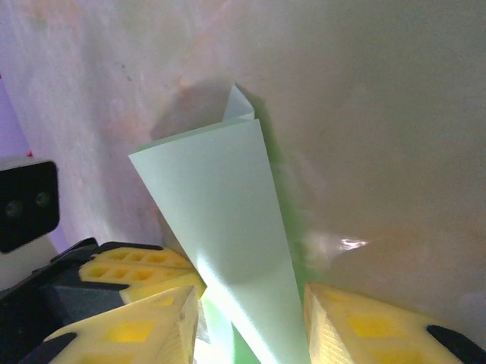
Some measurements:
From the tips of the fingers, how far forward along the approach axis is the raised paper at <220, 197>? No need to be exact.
approx. 2 cm
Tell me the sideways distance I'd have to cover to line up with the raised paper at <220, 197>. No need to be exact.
left: 1 cm
